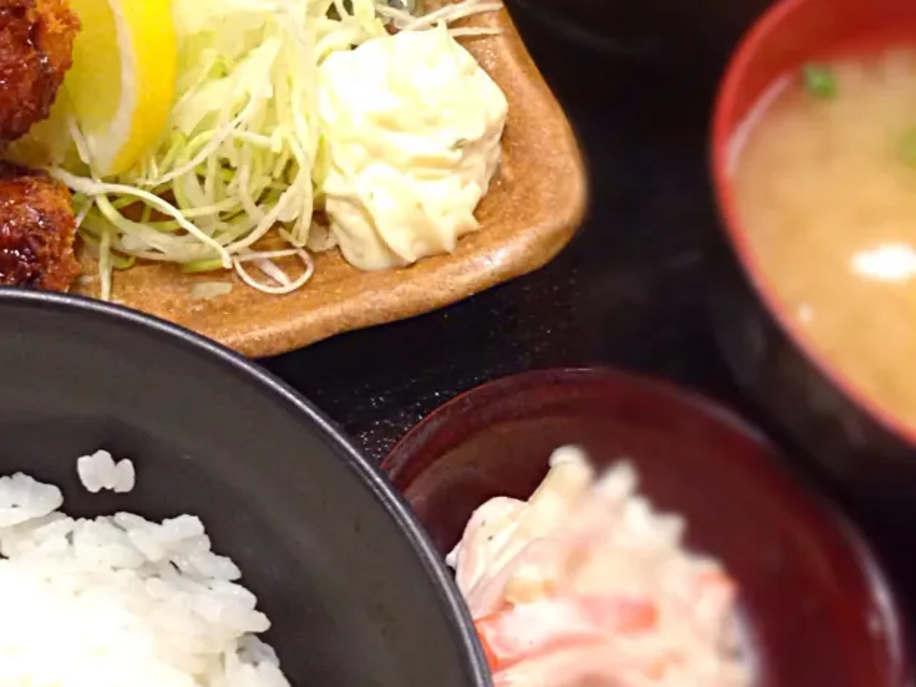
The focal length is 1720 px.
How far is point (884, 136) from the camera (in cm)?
29.5
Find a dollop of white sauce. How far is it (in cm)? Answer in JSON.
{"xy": [407, 145], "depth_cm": 32.9}
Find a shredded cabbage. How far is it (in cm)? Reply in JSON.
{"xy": [230, 18], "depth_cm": 35.1}
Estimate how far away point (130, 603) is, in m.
0.26
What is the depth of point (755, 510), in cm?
26.6
